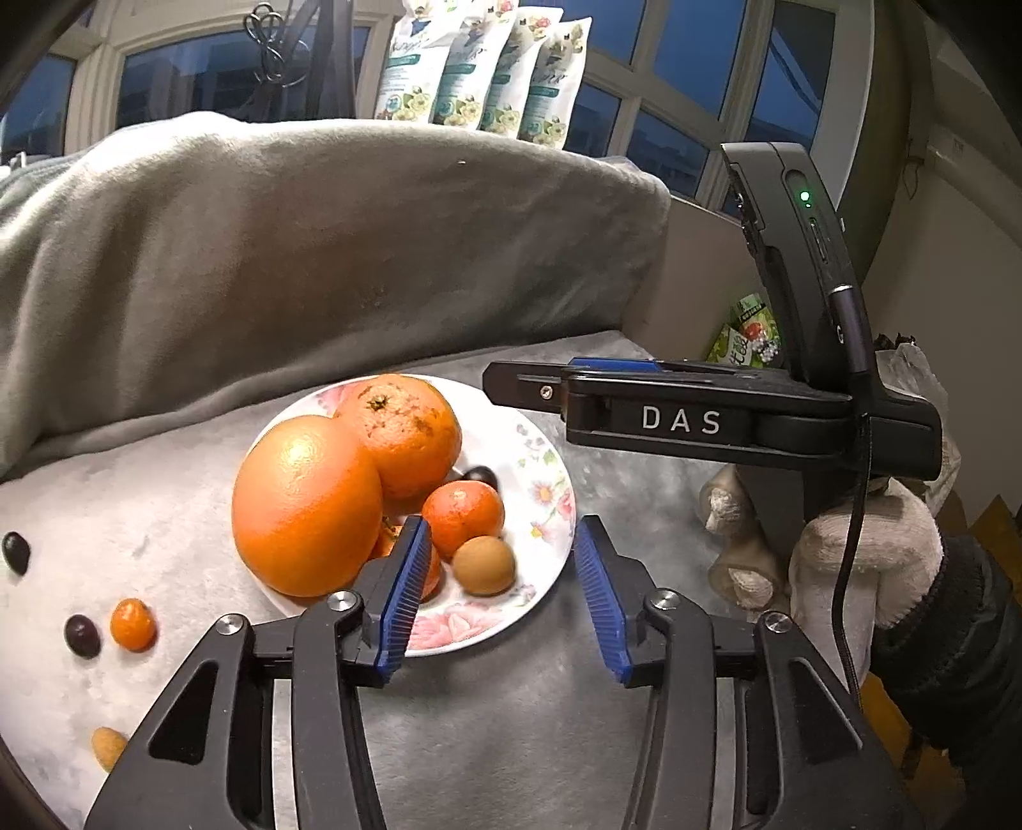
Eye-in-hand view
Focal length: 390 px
1. Could you check which is nearer to the camera, the floral white plate or the mandarin? Answer in a sentence.
Between the floral white plate and the mandarin, the one more in the foreground is the mandarin.
2. How wide is the brown longan, for grasping purposes? Roughly is fine. Answer in a sentence.
The brown longan is roughly 27 millimeters across.
3. Kindly provide the distance between the green box near column 750, row 331 and the brown longan near column 484, row 565. Roughly is fine. Answer in a sentence.
Between the green box and the brown longan, the distance is 696 millimeters.
4. From the camera, how far is the green box? Roughly is fine. Answer in a sentence.
From where the picture was taken, the green box is about 611 millimeters away.
